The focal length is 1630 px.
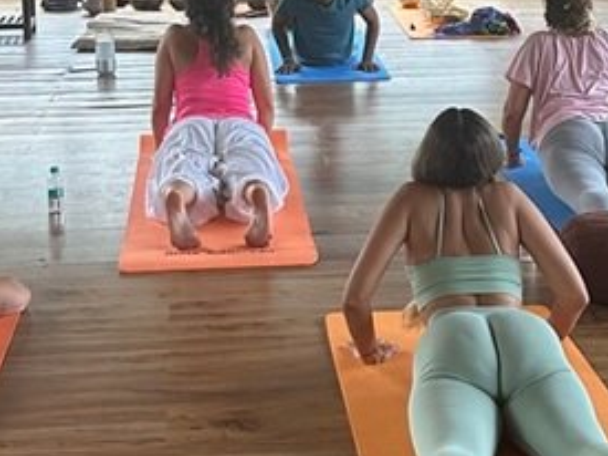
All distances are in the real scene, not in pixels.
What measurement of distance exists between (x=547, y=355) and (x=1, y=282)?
184 centimetres

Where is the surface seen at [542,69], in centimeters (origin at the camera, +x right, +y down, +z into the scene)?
(83, -55, 567)

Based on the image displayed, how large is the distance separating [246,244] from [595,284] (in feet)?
3.97

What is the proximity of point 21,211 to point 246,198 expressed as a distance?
950 millimetres

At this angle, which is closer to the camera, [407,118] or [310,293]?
[310,293]

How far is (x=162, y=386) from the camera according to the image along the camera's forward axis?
3975 millimetres

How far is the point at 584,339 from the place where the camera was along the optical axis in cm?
423

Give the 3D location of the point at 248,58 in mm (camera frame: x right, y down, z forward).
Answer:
(-197, -604, 5849)

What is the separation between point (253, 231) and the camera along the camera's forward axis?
520 centimetres

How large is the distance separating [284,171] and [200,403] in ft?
7.95

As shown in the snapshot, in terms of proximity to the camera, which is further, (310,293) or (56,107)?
(56,107)

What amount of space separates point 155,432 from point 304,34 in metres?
5.73

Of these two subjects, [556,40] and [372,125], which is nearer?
[556,40]

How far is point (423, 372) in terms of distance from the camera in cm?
319

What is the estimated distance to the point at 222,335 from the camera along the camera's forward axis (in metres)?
4.36

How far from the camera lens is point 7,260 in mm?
5224

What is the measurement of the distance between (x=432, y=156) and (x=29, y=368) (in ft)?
4.18

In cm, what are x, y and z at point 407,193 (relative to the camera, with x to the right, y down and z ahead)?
(22, -7, 347)

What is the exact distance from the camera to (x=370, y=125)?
24.7 feet

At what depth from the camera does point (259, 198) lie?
5.31 metres

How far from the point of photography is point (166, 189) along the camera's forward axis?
5.31m

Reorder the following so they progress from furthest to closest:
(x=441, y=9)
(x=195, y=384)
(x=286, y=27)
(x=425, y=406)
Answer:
(x=441, y=9), (x=286, y=27), (x=195, y=384), (x=425, y=406)

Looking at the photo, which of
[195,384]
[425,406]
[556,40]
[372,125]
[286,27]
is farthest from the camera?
[286,27]
